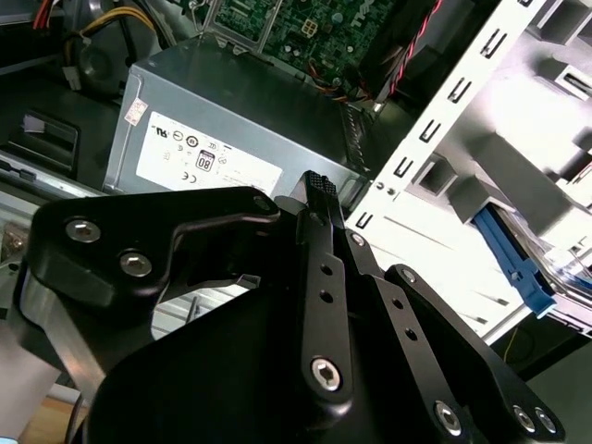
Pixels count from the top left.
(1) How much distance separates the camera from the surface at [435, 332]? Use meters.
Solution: 0.104 m.
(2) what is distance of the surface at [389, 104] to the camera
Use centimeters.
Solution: 27.0 cm.
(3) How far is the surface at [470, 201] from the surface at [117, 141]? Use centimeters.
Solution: 31.6 cm.
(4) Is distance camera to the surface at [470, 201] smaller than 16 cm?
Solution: No.
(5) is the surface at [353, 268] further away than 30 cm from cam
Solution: No.
